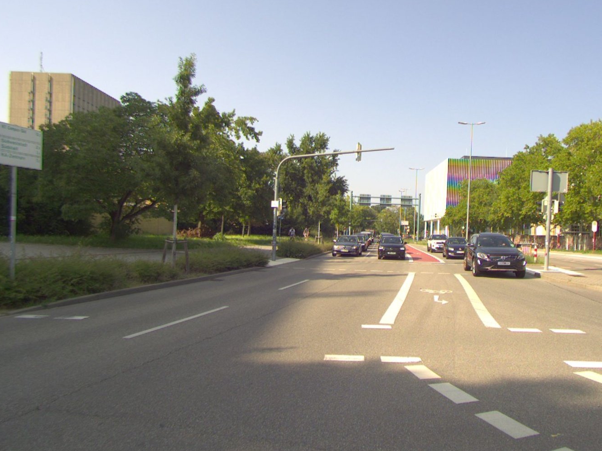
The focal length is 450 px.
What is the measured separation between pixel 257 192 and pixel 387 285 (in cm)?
2632

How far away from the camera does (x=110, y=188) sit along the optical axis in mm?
25335

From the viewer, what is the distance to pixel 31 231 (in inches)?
1174

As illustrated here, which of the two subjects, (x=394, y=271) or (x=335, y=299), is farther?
(x=394, y=271)

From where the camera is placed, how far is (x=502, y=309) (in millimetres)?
8978

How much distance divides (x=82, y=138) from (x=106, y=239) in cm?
610

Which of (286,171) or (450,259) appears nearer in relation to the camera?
(450,259)

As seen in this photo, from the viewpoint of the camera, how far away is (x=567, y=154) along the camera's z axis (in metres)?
60.4

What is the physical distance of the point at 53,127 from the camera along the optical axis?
77.9 feet

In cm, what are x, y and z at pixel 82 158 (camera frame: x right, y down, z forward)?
(-958, -284, 2066)

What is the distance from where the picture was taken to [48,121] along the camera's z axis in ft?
69.6

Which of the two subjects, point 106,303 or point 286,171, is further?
point 286,171

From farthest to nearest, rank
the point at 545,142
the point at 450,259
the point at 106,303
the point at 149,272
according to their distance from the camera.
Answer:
the point at 545,142, the point at 450,259, the point at 149,272, the point at 106,303

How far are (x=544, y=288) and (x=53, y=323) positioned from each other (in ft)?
40.3

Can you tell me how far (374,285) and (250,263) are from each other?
720 centimetres

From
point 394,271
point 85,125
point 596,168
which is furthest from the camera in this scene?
point 596,168

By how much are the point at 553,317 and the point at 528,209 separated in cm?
6635

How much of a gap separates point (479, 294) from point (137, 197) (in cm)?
2474

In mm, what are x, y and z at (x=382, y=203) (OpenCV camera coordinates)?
(12752, -3257, 69743)

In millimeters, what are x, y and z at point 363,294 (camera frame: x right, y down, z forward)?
(1598, 1676, 11280)

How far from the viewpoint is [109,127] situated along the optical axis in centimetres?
2303

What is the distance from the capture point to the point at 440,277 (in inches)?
617

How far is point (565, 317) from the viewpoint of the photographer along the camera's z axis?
801 centimetres
